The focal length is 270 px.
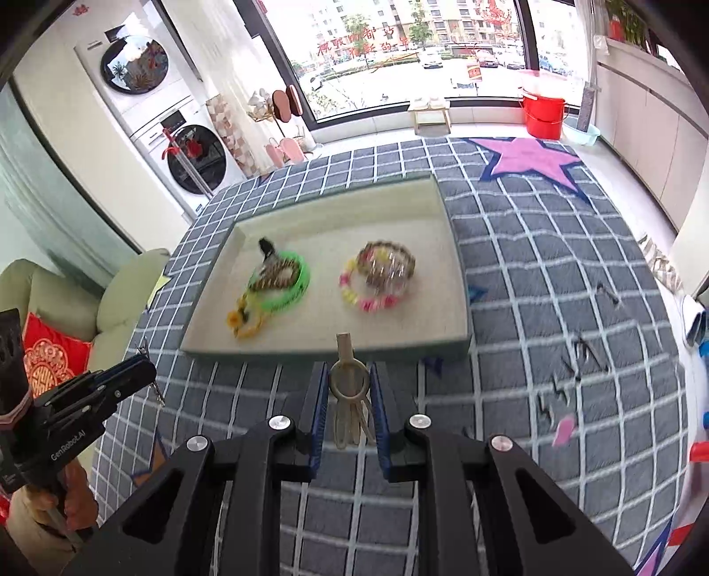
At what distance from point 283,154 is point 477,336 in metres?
1.91

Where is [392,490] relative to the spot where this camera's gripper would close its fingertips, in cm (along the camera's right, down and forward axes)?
(3.1, 9.6, 2.8)

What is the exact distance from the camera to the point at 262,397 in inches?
9.13

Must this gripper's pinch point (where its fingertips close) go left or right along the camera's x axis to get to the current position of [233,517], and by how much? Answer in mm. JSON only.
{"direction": "left", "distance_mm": 26}

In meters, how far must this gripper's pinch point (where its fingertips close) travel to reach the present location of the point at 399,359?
0.08

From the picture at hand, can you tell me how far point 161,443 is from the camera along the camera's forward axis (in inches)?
9.21

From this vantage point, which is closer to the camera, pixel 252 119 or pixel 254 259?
pixel 254 259

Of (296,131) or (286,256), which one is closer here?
(286,256)

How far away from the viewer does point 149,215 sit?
0.89 metres

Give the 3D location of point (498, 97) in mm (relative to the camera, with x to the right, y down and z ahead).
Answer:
(1046, -1423, 1260)

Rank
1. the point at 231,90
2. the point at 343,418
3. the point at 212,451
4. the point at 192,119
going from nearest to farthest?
1. the point at 212,451
2. the point at 343,418
3. the point at 192,119
4. the point at 231,90

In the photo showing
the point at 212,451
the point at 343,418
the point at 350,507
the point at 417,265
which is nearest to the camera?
the point at 212,451

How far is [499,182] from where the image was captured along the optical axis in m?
0.29

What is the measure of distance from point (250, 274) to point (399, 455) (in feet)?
1.01

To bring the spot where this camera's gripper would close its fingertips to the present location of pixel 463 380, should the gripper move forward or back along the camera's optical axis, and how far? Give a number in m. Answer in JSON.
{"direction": "forward", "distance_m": 0.057}

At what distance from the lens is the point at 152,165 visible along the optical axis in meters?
1.06

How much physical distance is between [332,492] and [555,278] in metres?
0.26

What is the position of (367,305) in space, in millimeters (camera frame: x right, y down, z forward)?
(18, 3, 241)

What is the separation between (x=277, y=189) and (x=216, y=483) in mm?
477

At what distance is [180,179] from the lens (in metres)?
1.27

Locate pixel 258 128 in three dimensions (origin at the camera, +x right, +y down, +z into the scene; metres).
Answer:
(-0.633, -1.248, 1.584)

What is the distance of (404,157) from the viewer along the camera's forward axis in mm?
383

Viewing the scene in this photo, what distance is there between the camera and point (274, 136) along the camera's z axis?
5.611 feet

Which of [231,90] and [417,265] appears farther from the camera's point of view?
[231,90]

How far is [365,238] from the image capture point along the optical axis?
0.30m

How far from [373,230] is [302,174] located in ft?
0.78

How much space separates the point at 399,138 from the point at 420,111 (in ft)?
0.82
